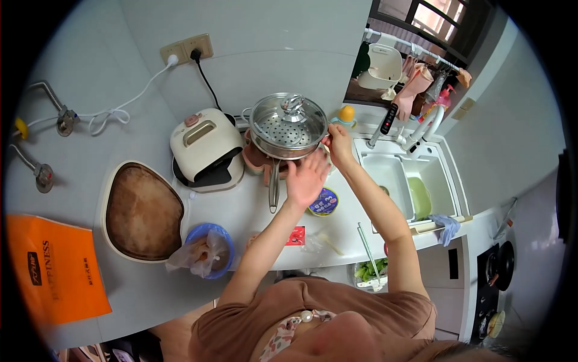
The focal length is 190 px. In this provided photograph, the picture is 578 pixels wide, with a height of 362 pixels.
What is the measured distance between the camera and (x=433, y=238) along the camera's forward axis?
631 millimetres

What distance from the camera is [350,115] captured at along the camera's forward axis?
638mm

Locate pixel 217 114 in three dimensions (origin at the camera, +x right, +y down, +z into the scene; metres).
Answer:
(-0.248, -0.277, 0.571)

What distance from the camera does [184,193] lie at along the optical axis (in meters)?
0.667

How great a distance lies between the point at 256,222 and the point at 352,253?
0.371 metres

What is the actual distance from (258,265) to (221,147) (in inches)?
13.61

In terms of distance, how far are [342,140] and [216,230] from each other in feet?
1.510

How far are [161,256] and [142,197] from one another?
7.83 inches

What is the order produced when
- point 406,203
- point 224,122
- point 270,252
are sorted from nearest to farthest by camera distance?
point 270,252
point 224,122
point 406,203

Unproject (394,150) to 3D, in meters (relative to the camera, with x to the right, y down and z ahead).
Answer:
(0.522, -0.217, 0.792)

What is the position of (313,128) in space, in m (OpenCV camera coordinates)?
(0.069, -0.183, 0.493)

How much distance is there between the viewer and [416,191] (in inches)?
34.74

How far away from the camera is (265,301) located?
0.295 meters

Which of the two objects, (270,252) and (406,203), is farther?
(406,203)

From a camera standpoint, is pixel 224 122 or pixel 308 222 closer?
pixel 224 122

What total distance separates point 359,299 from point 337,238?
0.365m

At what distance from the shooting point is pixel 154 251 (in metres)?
0.436

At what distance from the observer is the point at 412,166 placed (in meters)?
1.130

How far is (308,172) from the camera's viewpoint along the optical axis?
17.48 inches

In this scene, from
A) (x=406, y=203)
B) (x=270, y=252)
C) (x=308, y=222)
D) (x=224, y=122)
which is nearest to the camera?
(x=270, y=252)

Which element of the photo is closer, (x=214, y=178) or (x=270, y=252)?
(x=270, y=252)

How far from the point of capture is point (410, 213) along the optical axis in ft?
2.386

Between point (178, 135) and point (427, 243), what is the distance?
1.070m
